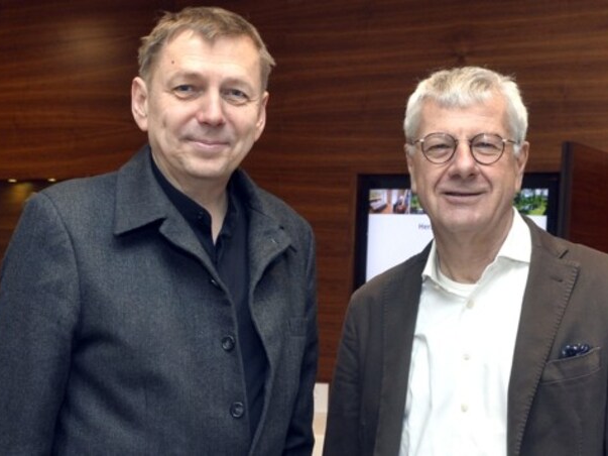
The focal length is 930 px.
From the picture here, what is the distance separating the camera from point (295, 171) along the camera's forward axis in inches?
221

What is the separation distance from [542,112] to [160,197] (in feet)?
11.2

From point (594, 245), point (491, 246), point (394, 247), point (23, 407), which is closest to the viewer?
point (23, 407)

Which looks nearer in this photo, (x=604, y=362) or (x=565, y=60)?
(x=604, y=362)

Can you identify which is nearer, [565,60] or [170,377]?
[170,377]

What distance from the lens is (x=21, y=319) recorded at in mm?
1632

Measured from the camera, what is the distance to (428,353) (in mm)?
1937

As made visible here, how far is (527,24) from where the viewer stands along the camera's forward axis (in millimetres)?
4846

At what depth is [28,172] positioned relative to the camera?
21.5 ft

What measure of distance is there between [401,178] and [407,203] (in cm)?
15

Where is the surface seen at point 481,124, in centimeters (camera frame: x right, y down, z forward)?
(35, -20, 183)

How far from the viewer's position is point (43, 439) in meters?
1.64

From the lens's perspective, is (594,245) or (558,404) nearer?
(558,404)

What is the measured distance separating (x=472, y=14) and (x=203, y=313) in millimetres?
3696

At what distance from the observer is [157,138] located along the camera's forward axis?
5.81ft

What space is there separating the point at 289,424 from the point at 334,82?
12.2 feet

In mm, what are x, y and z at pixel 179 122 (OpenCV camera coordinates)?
(-228, -194, 1722)

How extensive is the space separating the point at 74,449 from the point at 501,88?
107cm

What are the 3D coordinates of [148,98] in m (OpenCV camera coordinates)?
(-0.30, -0.25, 1.78)

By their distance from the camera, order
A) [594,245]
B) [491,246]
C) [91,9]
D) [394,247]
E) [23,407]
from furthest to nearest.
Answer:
[91,9], [394,247], [594,245], [491,246], [23,407]

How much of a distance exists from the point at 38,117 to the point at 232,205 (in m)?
4.99

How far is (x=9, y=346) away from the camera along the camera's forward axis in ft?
5.41

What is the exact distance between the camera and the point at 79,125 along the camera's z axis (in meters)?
6.36
